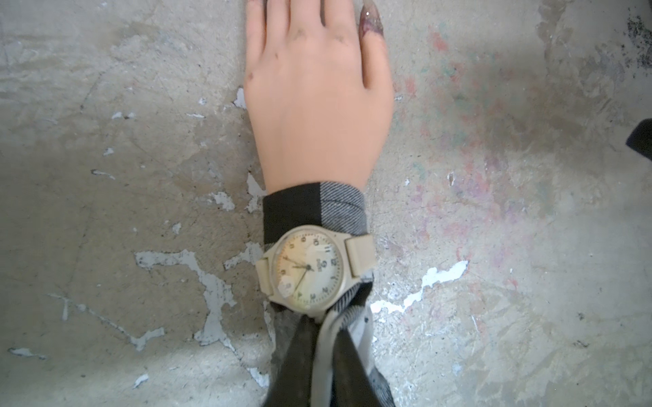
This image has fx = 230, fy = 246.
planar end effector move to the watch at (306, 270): left 0.007 m / up 0.024 m
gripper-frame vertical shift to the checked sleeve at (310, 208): up 0.040 m
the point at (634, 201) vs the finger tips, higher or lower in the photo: higher
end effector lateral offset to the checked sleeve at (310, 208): left 0.006 m
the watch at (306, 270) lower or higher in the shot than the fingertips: higher
